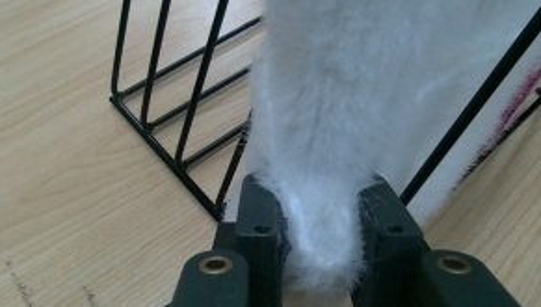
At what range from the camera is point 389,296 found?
0.076 m

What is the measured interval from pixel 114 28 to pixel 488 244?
0.806ft

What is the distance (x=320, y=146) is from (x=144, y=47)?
0.632 feet

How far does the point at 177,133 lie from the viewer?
21.1 cm

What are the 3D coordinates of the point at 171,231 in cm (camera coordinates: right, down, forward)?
(-4.4, 3.5, 17.9)

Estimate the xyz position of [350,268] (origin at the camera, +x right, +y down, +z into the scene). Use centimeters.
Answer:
(1.7, 2.4, 8.4)

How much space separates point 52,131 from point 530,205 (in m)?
0.242

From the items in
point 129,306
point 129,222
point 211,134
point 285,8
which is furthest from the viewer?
point 211,134

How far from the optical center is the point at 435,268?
6.7 cm

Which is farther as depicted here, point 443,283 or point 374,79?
point 374,79

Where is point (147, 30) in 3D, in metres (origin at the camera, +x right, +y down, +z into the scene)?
(-0.078, -0.078, 0.260)

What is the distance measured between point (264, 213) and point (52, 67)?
0.690 feet

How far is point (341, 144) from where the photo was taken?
9.3 cm

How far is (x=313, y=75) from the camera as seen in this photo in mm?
88

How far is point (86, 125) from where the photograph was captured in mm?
214

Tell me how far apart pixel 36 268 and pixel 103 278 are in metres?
0.030

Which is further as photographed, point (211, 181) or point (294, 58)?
point (211, 181)

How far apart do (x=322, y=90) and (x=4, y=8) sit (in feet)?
0.909

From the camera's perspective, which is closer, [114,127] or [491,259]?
[491,259]

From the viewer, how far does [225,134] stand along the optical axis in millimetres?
208

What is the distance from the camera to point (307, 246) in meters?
0.085

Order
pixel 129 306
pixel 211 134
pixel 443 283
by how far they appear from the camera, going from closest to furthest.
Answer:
pixel 443 283, pixel 129 306, pixel 211 134

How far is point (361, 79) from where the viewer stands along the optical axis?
3.51 inches
